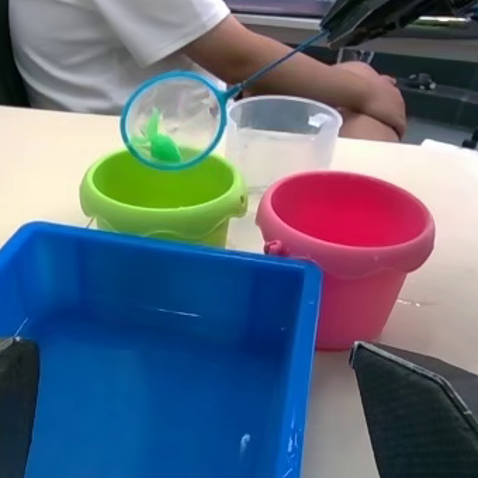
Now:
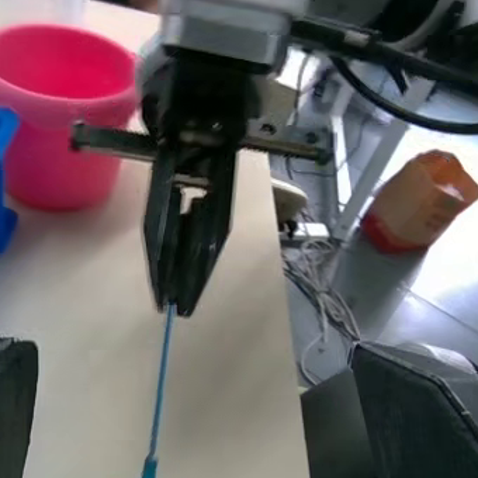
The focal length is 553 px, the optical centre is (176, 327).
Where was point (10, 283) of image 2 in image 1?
[310, 430]
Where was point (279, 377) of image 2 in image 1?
out of view
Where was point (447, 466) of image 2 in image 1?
on the gripper
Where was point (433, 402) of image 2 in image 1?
on the gripper
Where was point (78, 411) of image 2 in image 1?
out of view
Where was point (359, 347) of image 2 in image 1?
on the gripper
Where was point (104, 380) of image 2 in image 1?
out of view
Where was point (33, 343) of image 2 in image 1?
on the gripper
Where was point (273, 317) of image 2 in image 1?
out of view
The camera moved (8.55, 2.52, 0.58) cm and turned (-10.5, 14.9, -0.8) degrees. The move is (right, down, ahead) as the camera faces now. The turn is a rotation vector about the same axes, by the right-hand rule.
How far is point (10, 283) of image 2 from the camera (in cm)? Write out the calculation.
In image 1: (310, 430)
Lens distortion: small
Without the rotation = (310, 430) rotated by (10.5, -14.9, 0.8) degrees = (162, 326)
Shift in x = 162 − 10 = 152 px
Pixels from centre = 162 − 176 = -14 px
Depth = (focal length × move right − pixels from centre × move ahead) / shift = (553 × 8.55 − (-14) × 0.58) / 152 = (4728.15 − (-8.12)) / 152 = 4736.27 / 152 = 31.2 cm
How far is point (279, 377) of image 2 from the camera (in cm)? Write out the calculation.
In image 1: out of view, so can't triangulate
Depth ≈ 30.0 cm
